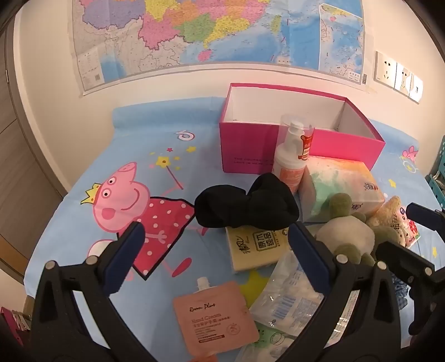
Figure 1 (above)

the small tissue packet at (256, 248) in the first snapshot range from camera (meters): 0.161
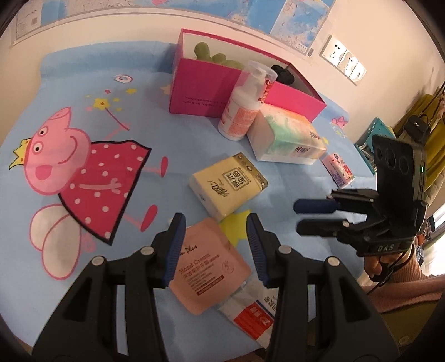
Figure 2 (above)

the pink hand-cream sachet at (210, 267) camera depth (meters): 0.130
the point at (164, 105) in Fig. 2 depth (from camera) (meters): 0.255
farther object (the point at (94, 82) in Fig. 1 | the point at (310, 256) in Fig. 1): point at (94, 82) in Fig. 1
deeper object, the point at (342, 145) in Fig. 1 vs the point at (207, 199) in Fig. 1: point at (342, 145) in Fig. 1
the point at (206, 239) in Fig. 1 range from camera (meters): 0.197
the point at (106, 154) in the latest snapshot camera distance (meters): 0.172
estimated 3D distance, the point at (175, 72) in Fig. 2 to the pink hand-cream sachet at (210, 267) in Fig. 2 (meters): 0.267
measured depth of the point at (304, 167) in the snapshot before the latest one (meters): 0.196
